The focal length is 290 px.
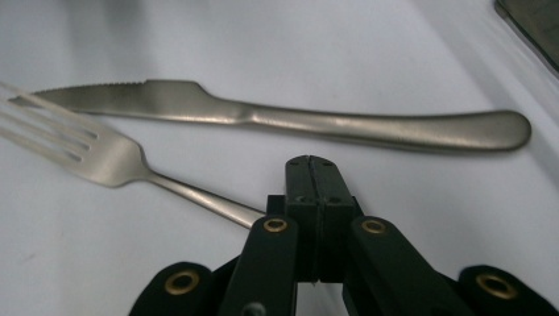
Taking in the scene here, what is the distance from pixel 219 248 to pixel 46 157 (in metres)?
0.091

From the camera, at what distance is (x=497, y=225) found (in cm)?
10.1

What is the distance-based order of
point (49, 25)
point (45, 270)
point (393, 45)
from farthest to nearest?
point (49, 25) → point (393, 45) → point (45, 270)

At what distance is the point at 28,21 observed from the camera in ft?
0.521

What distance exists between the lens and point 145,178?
0.118 metres

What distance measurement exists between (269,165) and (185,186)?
35 mm

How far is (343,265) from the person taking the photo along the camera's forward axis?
0.076 metres

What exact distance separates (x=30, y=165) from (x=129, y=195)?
2.02 inches

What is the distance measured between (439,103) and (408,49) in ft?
0.099

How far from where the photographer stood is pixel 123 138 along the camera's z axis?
125 millimetres

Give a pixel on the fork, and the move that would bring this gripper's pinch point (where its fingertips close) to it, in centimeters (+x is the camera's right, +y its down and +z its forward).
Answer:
[104,154], offset (-8.5, -1.0, 1.2)

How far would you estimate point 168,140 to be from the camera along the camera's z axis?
0.124 meters

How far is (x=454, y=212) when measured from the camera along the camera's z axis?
0.340ft

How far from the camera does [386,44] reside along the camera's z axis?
0.132 metres

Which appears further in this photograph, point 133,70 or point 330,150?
point 133,70

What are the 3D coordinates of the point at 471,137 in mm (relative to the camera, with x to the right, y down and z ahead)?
(74, -8, 109)

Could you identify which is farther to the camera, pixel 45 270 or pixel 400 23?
pixel 400 23

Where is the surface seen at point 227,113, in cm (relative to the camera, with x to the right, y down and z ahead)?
(-2.2, -2.0, 12.5)
